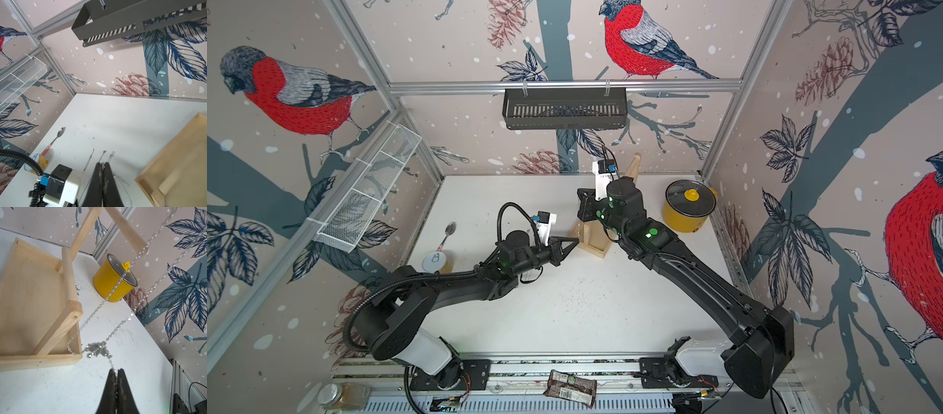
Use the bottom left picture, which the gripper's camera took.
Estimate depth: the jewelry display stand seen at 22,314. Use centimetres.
25.9 centimetres.

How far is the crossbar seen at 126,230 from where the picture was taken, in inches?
Maybe 6.8 inches.

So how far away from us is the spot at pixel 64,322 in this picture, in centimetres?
Maybe 15.1 centimetres.

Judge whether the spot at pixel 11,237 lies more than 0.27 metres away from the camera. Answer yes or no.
yes

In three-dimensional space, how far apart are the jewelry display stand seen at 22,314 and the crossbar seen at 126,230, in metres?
0.250 metres or so.

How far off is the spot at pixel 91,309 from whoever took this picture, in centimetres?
The spot at pixel 91,309 sits about 40.9 centimetres away.

